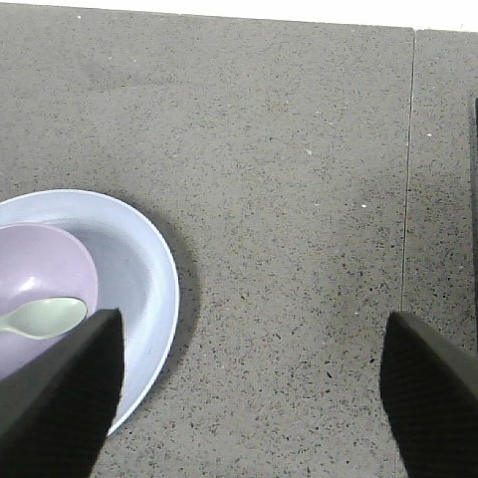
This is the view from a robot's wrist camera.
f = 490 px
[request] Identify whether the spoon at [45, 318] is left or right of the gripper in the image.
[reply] left
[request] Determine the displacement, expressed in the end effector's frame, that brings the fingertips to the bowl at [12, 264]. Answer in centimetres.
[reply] It's 19.7 centimetres left, 10.3 centimetres down and 26.7 centimetres forward.
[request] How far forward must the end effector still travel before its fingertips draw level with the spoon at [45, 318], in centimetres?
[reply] The spoon at [45, 318]: 22.8 centimetres.
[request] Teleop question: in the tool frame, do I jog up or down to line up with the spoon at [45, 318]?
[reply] Shift down.
